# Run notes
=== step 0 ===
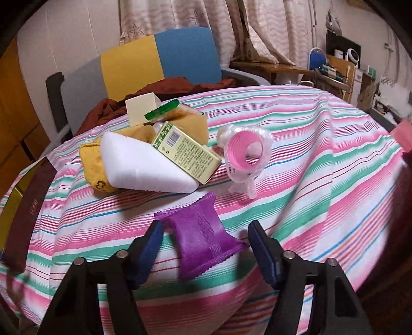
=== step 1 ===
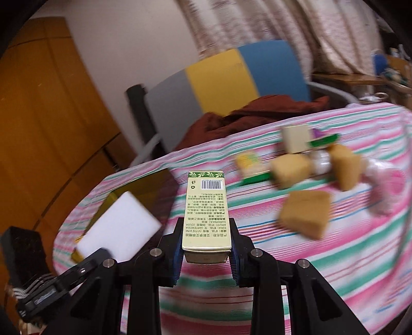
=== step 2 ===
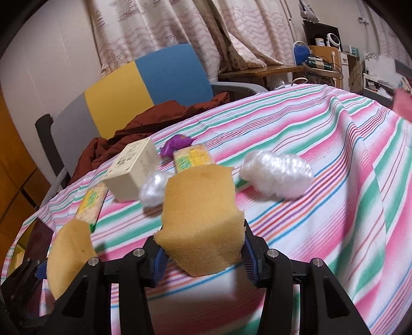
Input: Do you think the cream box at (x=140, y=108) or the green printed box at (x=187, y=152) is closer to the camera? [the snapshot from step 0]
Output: The green printed box
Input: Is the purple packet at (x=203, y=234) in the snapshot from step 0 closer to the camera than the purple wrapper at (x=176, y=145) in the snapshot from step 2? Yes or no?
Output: Yes
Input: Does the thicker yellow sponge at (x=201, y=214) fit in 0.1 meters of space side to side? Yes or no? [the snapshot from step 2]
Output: Yes
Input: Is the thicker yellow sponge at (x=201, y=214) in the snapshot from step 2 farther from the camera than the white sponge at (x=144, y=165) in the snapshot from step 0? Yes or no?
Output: No
